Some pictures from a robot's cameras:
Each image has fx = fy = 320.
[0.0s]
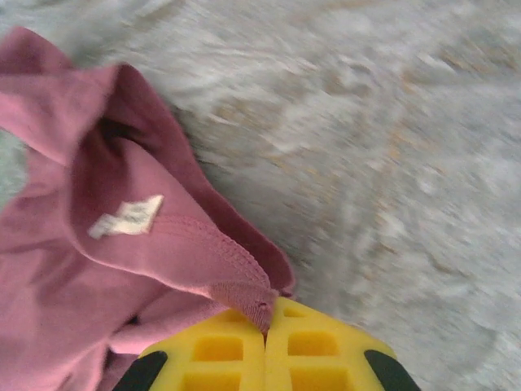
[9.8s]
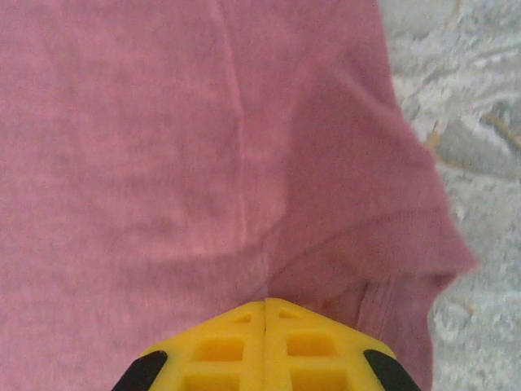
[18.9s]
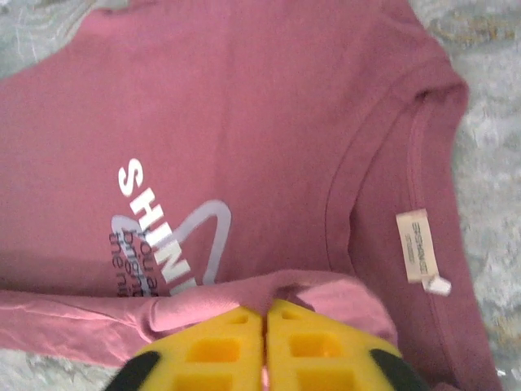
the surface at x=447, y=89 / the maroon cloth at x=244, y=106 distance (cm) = 12.8
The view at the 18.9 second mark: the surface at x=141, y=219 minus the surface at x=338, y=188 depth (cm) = 8.5
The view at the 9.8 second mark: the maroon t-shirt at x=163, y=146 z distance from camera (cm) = 9.3
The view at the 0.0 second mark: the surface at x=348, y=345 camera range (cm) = 6.5
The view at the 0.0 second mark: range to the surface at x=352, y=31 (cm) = 17.1
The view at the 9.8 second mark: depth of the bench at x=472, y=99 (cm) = 8.7
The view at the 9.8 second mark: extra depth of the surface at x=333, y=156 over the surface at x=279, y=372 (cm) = 3.3
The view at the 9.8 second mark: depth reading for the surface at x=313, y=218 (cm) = 9.3
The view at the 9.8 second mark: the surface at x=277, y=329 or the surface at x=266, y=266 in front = surface at x=277, y=329
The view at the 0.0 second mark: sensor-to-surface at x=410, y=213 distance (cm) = 15.5
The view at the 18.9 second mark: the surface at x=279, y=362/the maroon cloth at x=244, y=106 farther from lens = maroon cloth at x=244, y=106
